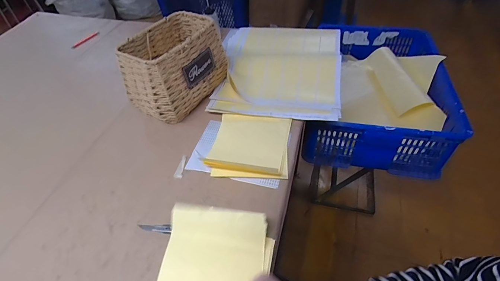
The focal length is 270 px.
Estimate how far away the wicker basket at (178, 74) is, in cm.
69.4
